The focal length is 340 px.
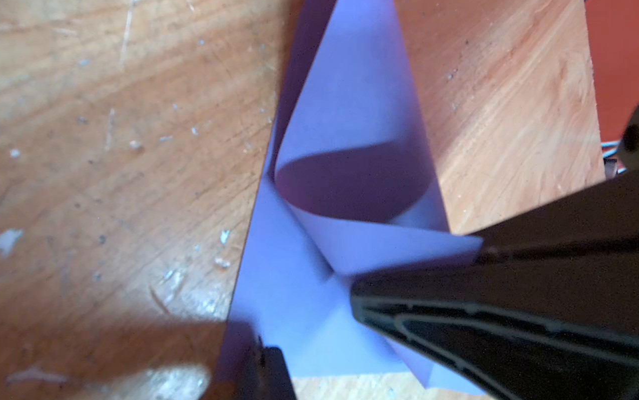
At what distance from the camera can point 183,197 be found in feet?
0.259

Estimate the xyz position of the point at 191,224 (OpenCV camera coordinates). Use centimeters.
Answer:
(-3.2, 0.6, 8.1)

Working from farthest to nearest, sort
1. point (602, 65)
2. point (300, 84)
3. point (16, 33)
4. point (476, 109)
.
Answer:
point (602, 65) → point (476, 109) → point (300, 84) → point (16, 33)

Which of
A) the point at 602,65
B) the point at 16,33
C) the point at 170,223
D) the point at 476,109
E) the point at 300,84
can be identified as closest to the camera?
the point at 16,33

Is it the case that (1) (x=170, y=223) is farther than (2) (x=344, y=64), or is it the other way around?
(2) (x=344, y=64)

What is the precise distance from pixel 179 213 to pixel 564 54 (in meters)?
0.371

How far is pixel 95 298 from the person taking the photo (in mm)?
66

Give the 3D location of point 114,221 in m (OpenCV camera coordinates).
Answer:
(-0.045, 0.005, 0.068)

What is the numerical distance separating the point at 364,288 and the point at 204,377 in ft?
0.174

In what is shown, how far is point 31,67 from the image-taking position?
0.179 feet

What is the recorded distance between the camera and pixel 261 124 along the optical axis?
94 millimetres

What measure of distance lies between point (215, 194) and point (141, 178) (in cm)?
2.0

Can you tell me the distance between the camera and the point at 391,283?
0.102 meters

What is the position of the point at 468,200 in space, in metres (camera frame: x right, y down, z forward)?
(0.077, -0.001, 0.197)

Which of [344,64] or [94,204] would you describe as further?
[344,64]

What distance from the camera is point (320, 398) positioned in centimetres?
11.9

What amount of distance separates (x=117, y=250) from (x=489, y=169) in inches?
8.14

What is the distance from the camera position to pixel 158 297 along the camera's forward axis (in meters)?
0.076

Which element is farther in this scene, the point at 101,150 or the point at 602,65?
the point at 602,65

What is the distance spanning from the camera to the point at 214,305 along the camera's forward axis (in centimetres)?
8.7

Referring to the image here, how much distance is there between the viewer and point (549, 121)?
0.994 feet

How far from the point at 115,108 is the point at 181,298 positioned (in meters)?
0.045
